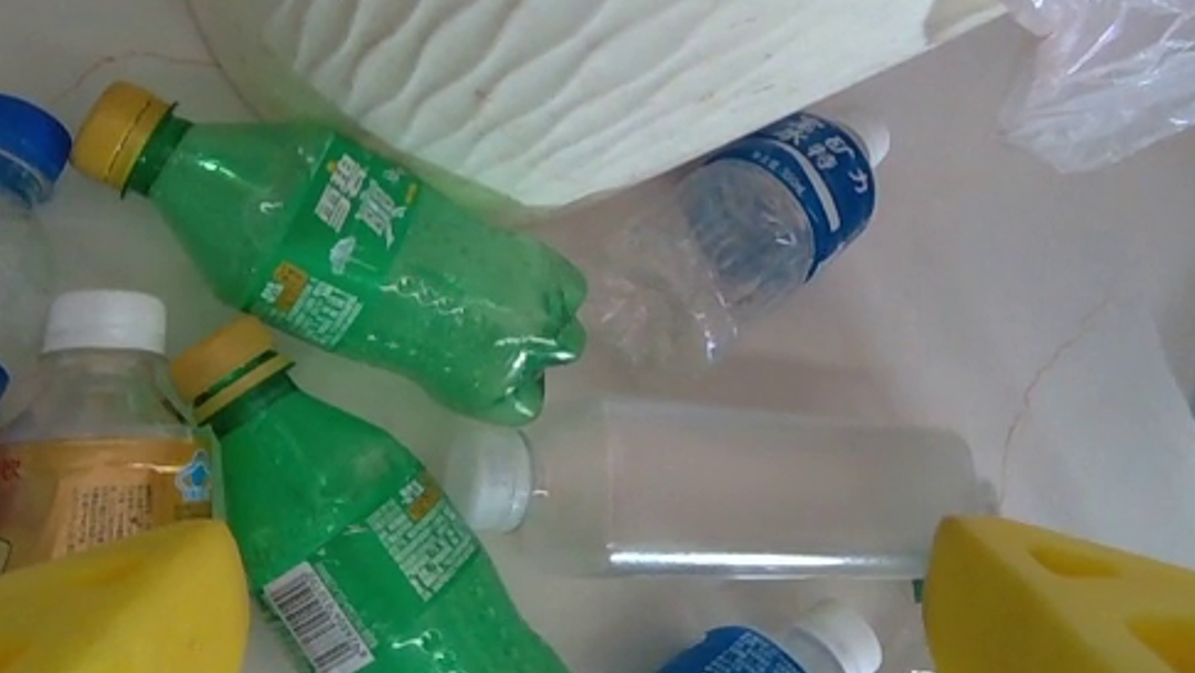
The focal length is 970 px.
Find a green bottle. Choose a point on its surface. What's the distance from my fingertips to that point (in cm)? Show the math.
Where the fingertips would meet: at (584, 568), depth ≈ 9.4 cm
Green bottle: at (397, 607), depth ≈ 24.9 cm
Ahead = object depth - fingertip depth = 24.9 - 9.4 = 15.5 cm
Right of the fingertips ≈ -4.6 cm
Down from the fingertips ≈ 6.8 cm
Straight-line distance = sqrt(ahead^2 + right^2 + down^2) = sqrt(15.5^2 + (-4.6)^2 + 6.8^2) = 17.5 cm
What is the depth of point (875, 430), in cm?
36.3
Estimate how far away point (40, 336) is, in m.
0.247
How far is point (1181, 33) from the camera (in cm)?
15.9
